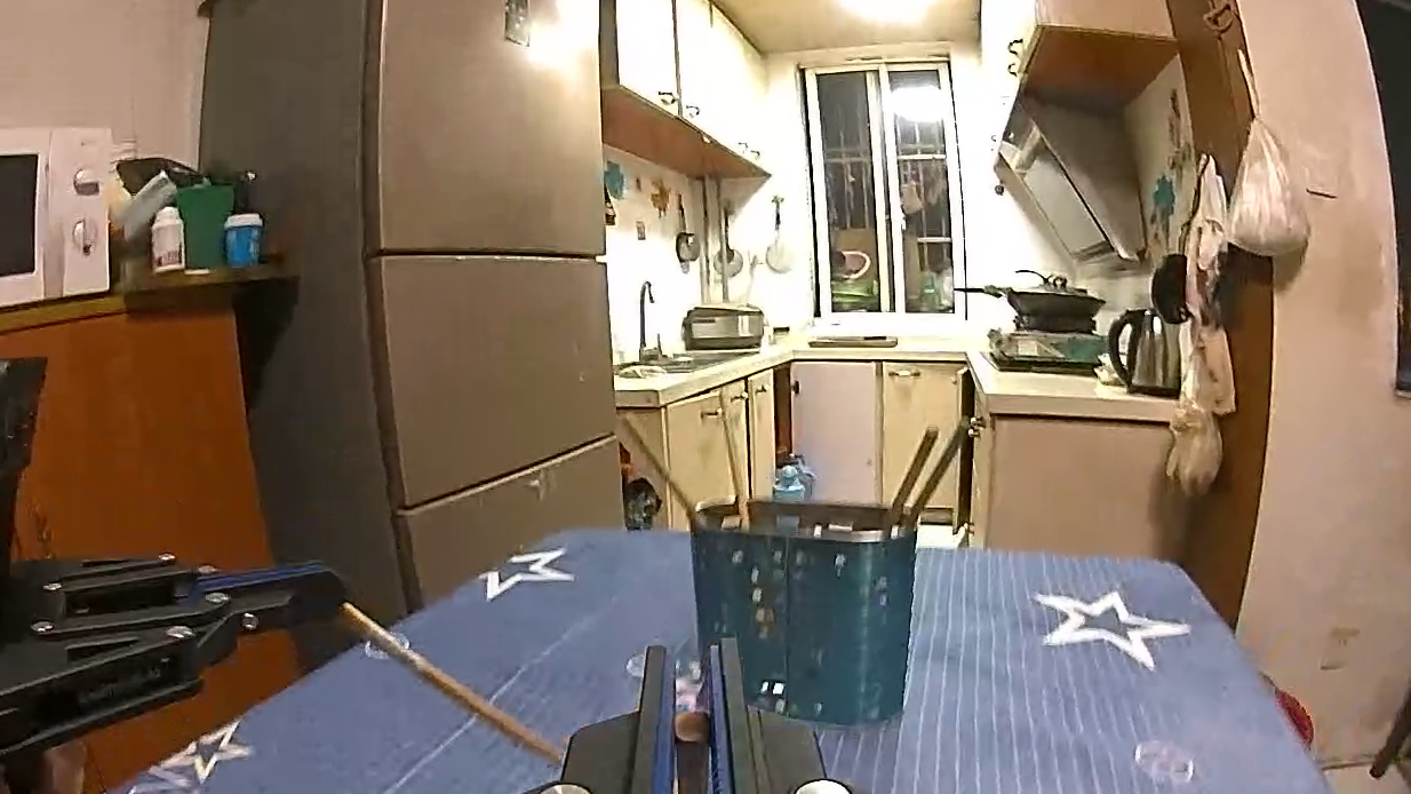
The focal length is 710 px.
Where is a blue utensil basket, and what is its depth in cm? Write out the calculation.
Position in the image: (813, 588)
Edges: (696, 607), (911, 619)
Apparent span = sqrt((911 - 696)**2 + (619 - 607)**2) = 215 px
True span ~ 14.2 cm
Distance from the camera = focal length * true span / apparent span = 710 * 14.2 / 215 = 46.9 cm
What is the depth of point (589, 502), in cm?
130.5
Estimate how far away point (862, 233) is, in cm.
337.5
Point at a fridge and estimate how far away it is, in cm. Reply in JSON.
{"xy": [406, 82], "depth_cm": 81.2}
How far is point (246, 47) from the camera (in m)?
0.920
